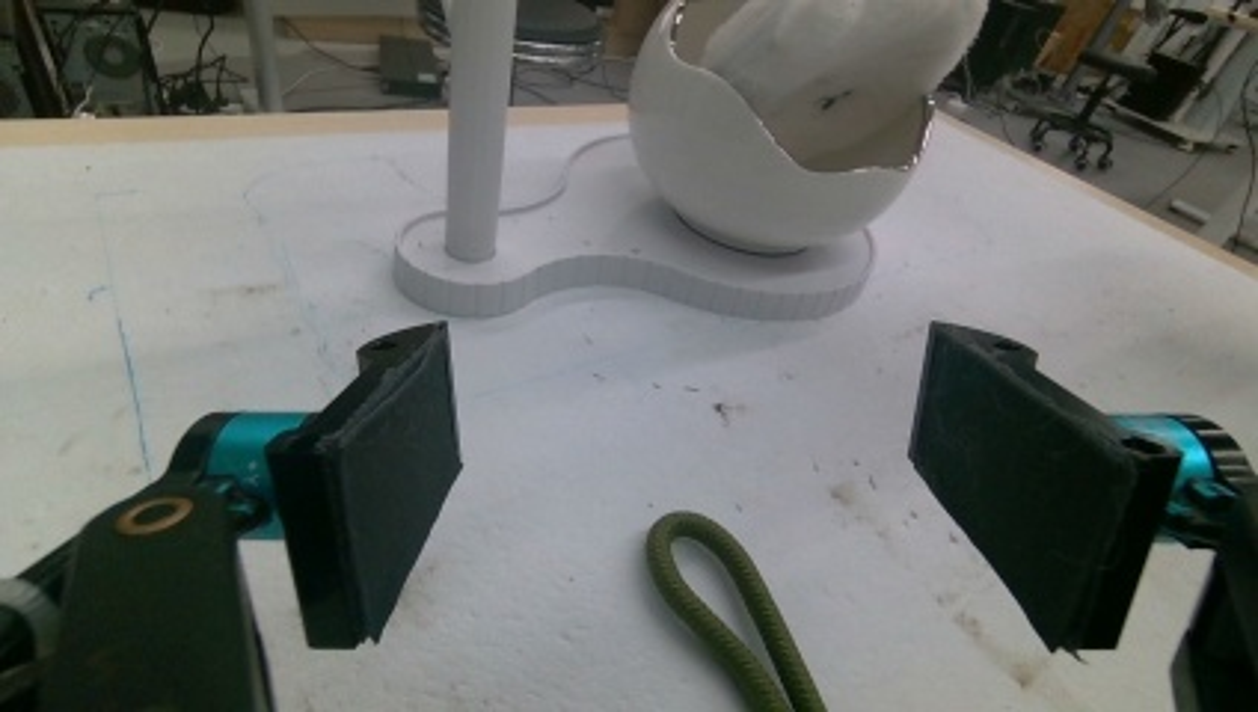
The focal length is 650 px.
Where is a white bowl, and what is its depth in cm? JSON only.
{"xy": [766, 203], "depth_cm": 26.5}
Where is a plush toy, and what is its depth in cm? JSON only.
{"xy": [832, 63], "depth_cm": 23.2}
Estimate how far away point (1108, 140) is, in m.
3.207
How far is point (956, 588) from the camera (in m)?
0.198
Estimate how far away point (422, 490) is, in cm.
9.1
